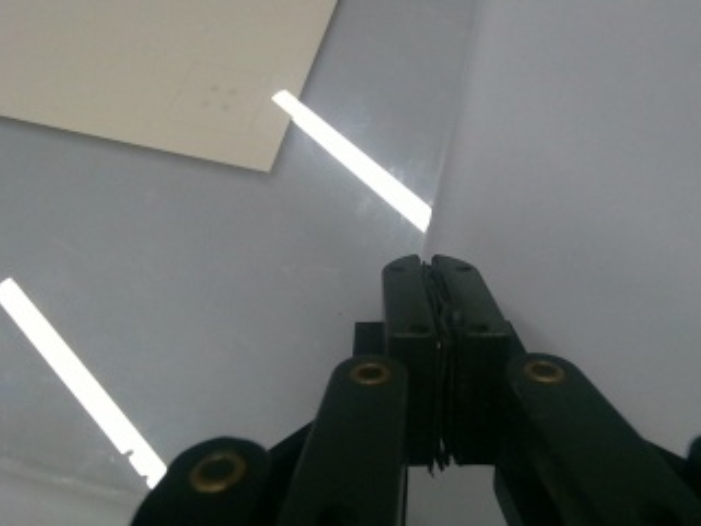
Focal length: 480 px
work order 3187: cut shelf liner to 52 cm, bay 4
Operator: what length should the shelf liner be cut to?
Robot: 52 cm
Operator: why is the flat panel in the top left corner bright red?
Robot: it isn't red, the panel in the top left is beige.
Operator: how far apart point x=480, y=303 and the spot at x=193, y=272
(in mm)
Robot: 79 mm
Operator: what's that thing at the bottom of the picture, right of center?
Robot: it's a dark robot gripper with its jaws closed together.
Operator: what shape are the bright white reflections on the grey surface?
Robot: long thin strips
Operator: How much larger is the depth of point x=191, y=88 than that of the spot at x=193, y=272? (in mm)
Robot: 23 mm
